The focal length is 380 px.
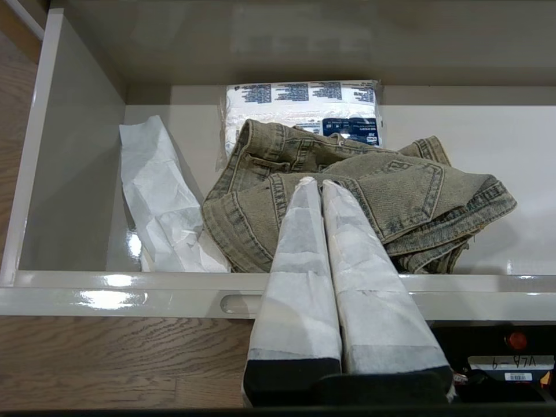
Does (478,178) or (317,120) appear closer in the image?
(478,178)

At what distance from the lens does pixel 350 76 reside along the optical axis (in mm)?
488

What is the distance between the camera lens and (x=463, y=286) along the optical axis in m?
0.277

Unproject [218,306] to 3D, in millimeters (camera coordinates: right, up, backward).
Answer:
(-45, -74, -286)

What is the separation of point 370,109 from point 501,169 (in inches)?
7.37

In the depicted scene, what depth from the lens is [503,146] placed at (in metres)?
0.486

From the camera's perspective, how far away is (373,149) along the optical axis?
0.434 metres

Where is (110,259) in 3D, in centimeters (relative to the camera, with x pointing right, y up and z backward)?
(-20.1, -6.1, -45.8)

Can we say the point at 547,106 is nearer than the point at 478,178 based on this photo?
No

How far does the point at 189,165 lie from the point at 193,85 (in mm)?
114

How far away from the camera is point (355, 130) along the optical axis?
0.455m

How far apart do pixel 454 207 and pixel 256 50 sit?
283mm

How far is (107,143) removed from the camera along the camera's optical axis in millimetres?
462

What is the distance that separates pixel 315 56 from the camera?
44.7 centimetres

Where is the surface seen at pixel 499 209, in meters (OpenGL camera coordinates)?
(0.188, -0.001, -0.315)

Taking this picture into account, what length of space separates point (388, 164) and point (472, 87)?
0.874ft

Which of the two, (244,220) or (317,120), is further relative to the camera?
(317,120)

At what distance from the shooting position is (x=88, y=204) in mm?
424

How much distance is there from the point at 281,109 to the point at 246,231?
7.21 inches

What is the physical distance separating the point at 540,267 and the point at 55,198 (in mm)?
544

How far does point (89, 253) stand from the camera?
1.385 ft
